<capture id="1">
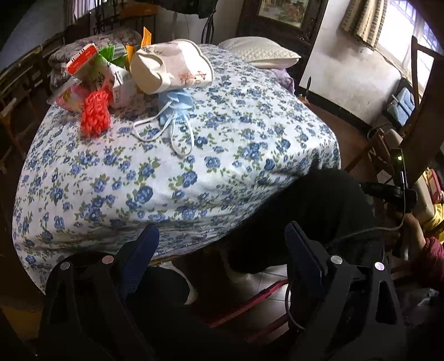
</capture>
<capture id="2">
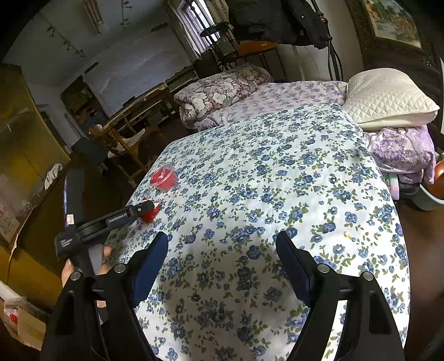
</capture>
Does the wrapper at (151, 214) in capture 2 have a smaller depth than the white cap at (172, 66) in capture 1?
no
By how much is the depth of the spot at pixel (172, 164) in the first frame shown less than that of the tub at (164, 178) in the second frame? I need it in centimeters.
14.8 centimeters
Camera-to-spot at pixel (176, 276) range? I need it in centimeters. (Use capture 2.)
18.1 centimeters
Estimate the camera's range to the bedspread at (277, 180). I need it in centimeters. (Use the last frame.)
21.9 centimeters
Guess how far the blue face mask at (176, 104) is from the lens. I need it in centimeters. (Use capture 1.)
17.6 centimeters
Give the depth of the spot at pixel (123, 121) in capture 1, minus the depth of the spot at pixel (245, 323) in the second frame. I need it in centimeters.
6.3 centimeters
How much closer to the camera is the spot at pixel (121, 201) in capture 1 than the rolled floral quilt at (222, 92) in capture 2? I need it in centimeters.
101.6 centimeters
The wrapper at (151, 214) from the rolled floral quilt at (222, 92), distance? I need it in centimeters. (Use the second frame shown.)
117.3 centimeters
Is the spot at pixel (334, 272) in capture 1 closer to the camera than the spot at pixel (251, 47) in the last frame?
yes
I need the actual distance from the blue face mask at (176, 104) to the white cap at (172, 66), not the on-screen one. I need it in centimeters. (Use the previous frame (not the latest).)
4.5 centimeters
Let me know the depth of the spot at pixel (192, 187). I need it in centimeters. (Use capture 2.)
29.3 centimeters
